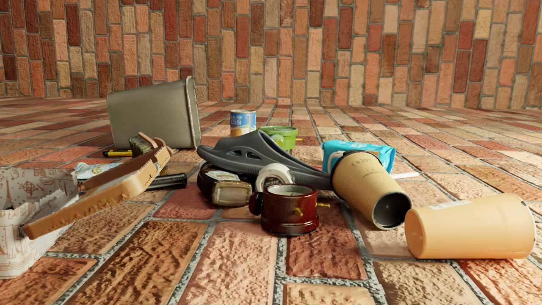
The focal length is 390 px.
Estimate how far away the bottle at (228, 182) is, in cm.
69.7
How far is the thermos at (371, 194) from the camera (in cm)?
59.6
